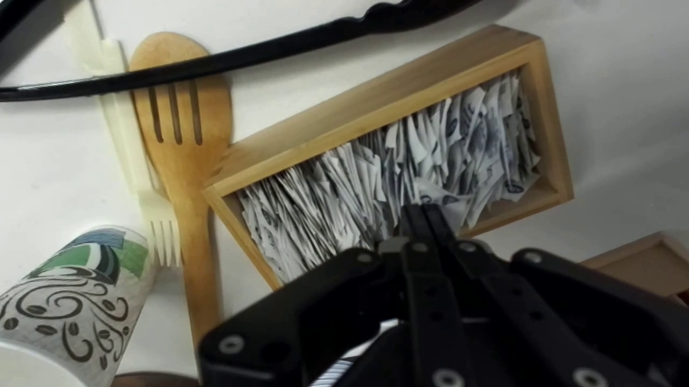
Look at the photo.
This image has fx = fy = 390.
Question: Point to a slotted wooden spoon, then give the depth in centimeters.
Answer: [185, 172], 25.5 cm

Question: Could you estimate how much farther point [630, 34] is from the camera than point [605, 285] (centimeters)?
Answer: 12.3 cm

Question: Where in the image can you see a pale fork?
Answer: [161, 223]

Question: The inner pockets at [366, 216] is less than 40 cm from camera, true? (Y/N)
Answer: I can't find the inner pockets in this picture.

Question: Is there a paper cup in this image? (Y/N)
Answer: Y

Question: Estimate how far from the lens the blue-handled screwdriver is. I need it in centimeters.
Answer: I can't see the blue-handled screwdriver here.

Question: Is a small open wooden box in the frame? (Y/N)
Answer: Y

